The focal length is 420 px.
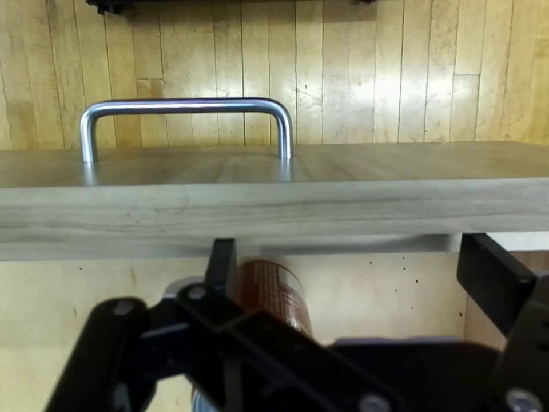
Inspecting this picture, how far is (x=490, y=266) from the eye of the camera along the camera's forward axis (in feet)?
0.459

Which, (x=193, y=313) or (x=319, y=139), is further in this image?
(x=319, y=139)

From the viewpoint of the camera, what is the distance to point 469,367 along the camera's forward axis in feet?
0.296

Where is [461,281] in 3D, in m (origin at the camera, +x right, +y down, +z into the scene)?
(0.072, 0.029, 0.162)

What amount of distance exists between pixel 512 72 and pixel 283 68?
0.523 m

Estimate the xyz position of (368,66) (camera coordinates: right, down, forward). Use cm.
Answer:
(21.1, -31.5, 95.1)

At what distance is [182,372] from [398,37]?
0.973 metres

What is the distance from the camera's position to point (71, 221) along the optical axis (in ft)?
0.477

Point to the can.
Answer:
[275, 291]

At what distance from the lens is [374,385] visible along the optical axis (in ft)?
0.245

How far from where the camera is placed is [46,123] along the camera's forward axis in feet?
3.112

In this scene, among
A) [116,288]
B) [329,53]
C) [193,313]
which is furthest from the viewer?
[329,53]

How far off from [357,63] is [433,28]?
183 millimetres

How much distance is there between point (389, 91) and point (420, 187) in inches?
34.76

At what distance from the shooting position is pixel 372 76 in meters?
0.957

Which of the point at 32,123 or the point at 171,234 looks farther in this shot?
the point at 32,123

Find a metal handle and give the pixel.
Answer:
[186, 106]

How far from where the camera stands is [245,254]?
0.496 ft

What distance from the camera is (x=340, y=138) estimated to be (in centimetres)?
98.2
